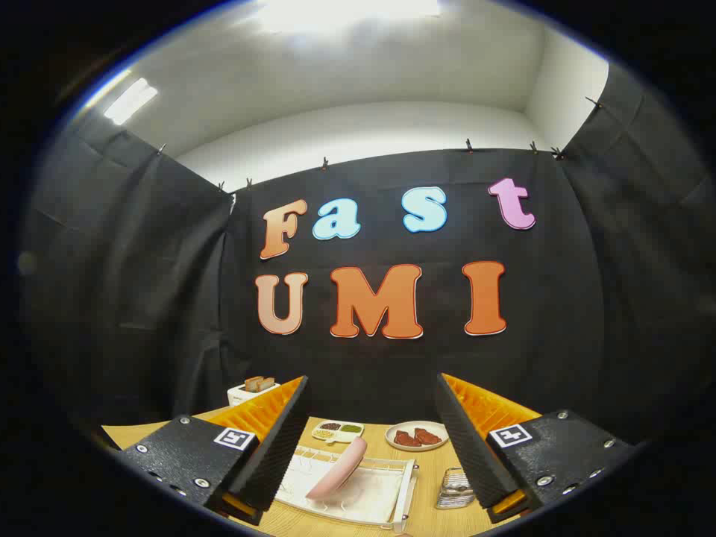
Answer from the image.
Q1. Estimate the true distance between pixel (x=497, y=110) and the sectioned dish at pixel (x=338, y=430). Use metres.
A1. 2.93 metres

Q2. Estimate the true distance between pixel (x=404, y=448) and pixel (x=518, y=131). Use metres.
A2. 2.48 metres

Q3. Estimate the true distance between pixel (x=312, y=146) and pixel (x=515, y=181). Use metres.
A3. 1.67 metres

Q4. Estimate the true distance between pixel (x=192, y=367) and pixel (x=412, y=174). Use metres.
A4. 1.39 metres

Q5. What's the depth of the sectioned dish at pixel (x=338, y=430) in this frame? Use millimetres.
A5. 606 millimetres

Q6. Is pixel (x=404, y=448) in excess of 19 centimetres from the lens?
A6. yes

